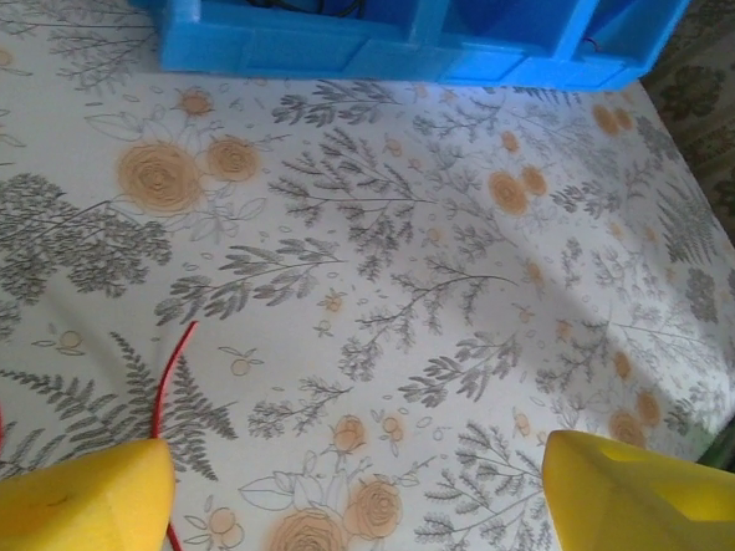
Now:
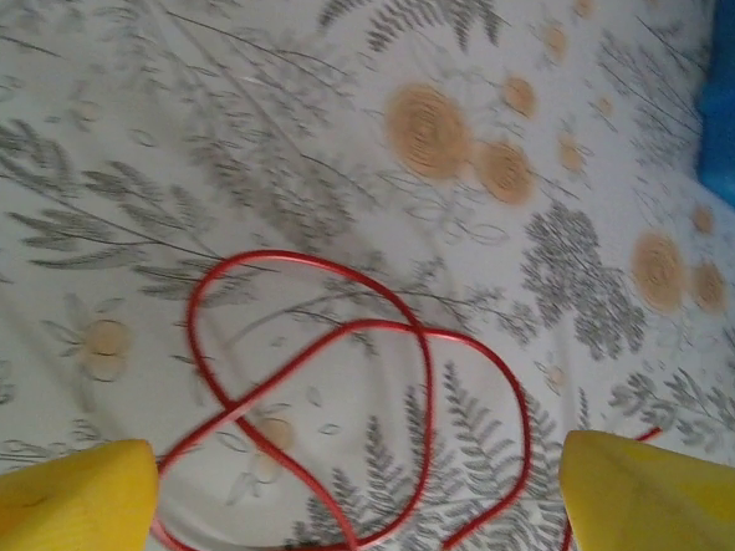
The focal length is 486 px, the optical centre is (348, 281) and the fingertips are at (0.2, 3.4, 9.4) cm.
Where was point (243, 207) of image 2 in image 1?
out of view
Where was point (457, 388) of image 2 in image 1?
out of view
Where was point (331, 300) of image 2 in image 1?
out of view
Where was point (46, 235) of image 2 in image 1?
out of view
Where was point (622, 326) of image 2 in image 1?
[137, 249]
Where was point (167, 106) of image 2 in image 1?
out of view
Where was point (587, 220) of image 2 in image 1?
[36, 178]
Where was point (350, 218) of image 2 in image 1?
out of view
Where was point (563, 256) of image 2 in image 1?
[19, 228]
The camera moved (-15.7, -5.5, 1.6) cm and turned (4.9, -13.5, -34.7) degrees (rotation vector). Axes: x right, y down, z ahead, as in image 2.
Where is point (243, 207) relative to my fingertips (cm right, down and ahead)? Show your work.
In image 1: out of view, so can't triangulate
Estimated depth ≈ 15.9 cm
Right of the camera = (x − centre x) × depth / focal length = (243 − 348) × 15.9 / 486 = -3.4 cm
Down from the camera = (y − centre y) × depth / focal length = (207 − 281) × 15.9 / 486 = -2.4 cm
From the fingertips = (right, down, depth) − fingertips = (-3.4, -2.4, 15.9) − (0.2, 3.4, 9.4) = (-3.6, -5.8, 6.5) cm
Between the fingers? no
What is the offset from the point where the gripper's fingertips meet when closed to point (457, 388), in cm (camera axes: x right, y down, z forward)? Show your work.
In image 1: out of view, so can't triangulate
Estimated depth ≈ 18.5 cm
Right of the camera = (x − centre x) × depth / focal length = (457 − 348) × 18.5 / 486 = 4.1 cm
Down from the camera = (y − centre y) × depth / focal length = (388 − 281) × 18.5 / 486 = 4.1 cm
From the fingertips = (right, down, depth) − fingertips = (4.1, 4.1, 18.5) − (0.2, 3.4, 9.4) = (3.9, 0.7, 9.1) cm
Between the fingers? no
